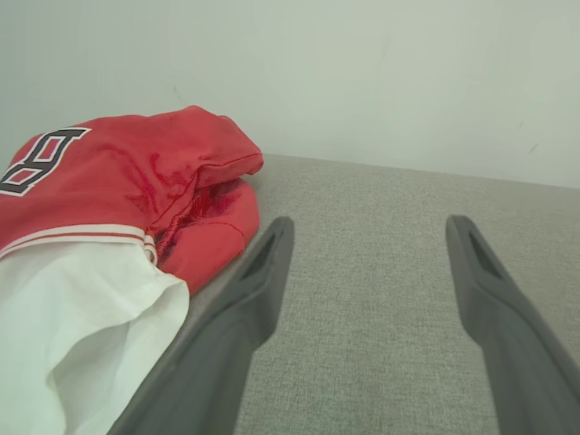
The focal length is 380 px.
Question: Tell me if point (x=544, y=378) is farther away than point (x=402, y=260). True or false?
Answer: False

Question: Which one is farther, camera-wise: point (x=119, y=363) or point (x=564, y=375)?
Answer: Point (x=119, y=363)

Question: dist point (x=351, y=317) to point (x=119, y=363)?
Answer: 5.5 inches

Question: In this picture, how far from the camera is point (x=220, y=361)?
Answer: 2.9 inches

